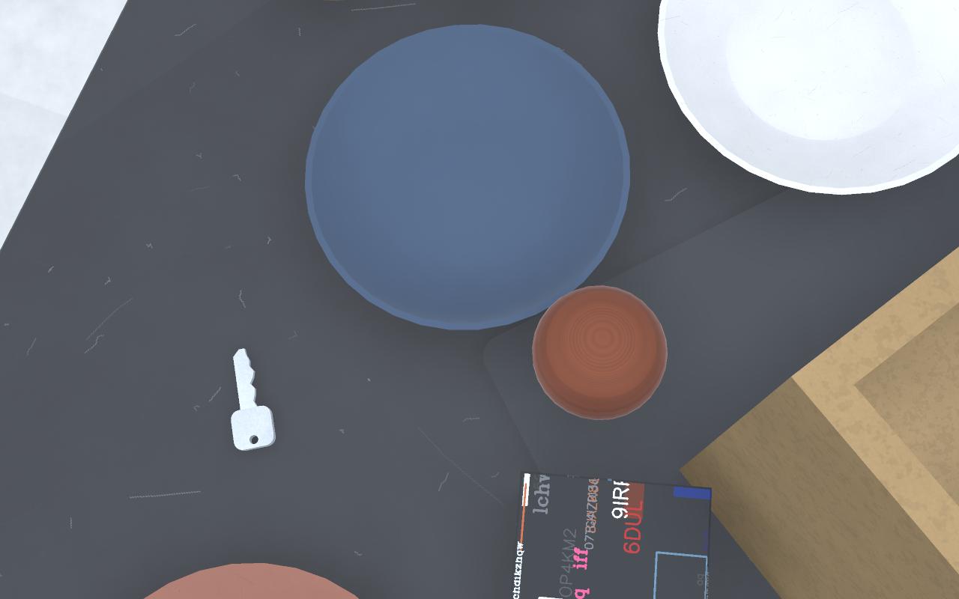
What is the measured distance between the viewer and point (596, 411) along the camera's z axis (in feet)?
1.438

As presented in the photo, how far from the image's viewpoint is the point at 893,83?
504 millimetres

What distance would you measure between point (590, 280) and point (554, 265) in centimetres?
2.1

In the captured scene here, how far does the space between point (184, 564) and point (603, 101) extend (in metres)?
0.277

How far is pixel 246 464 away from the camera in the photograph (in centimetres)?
48.2

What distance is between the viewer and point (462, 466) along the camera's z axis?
0.476 meters

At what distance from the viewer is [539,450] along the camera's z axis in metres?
0.474

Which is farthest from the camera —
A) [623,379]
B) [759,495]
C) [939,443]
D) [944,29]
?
[944,29]

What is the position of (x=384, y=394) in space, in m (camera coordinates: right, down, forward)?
(-0.043, 0.043, 0.486)

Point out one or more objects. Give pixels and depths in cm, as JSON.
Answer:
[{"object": "key", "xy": [249, 412], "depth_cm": 48.4}, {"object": "bowl", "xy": [467, 177], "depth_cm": 50.6}]

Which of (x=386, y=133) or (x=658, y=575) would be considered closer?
(x=658, y=575)

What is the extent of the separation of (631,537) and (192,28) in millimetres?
335

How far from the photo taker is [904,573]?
27.8 cm

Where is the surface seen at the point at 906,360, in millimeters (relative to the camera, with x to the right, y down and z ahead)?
(187, 27, 472)

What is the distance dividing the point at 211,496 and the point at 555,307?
17.6cm

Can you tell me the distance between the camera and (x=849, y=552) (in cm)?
31.1

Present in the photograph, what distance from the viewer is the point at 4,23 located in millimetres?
1607

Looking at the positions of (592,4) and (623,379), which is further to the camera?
(592,4)
